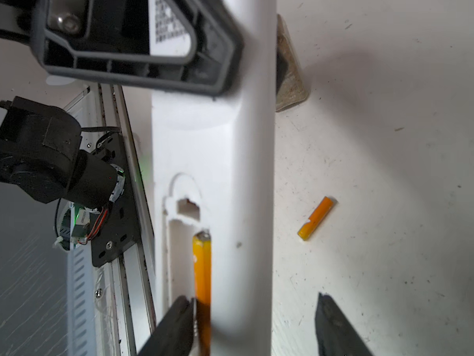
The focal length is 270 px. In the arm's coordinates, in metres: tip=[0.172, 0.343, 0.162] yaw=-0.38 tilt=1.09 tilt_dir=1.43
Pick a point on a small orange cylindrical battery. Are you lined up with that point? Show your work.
Small orange cylindrical battery: pixel (326, 203)
Spot straight below the gripper: (250, 308)
Offset right in the image ≈ 0.014 m
Offset up in the image ≈ 0.089 m
Image right, in the arm's axes = (cos(yaw), sin(yaw)) = (cos(-0.38), sin(-0.38)) = (0.929, -0.371)
Image up, in the arm's axes = (-sin(yaw), cos(yaw)) = (0.371, 0.929)
Move = offset right × image right + offset up × image up = 0.014 × (0.929, -0.371) + 0.089 × (0.371, 0.929) = (0.046, 0.077) m
New position = tip + move = (0.172, 0.343) + (0.046, 0.077) = (0.218, 0.420) m
Length of the move = √(0.046² + 0.077²) = 0.090 m
Lined up (within 0.02 m)? 0.090 ≥ 0.02, so no
